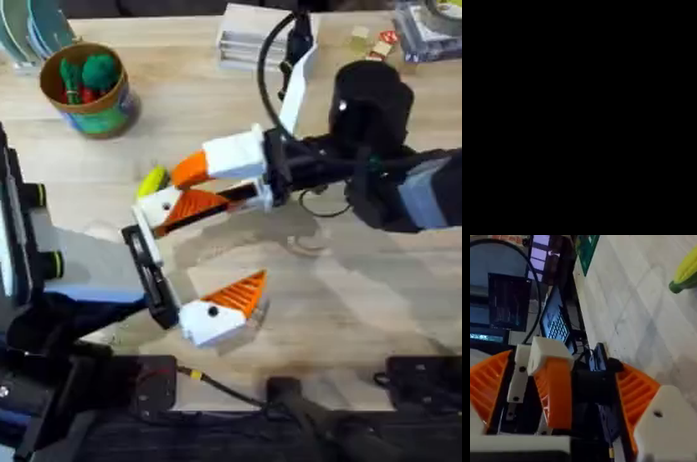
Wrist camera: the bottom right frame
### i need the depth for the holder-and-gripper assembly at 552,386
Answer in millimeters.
It's roughly 185 mm from the lens.

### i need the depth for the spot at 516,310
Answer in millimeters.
It's roughly 2037 mm from the lens.

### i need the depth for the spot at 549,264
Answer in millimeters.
It's roughly 1600 mm from the lens.

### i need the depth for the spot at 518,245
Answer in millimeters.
It's roughly 2961 mm from the lens.

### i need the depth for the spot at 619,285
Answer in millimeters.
It's roughly 464 mm from the lens.

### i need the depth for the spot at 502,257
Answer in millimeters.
It's roughly 2908 mm from the lens.

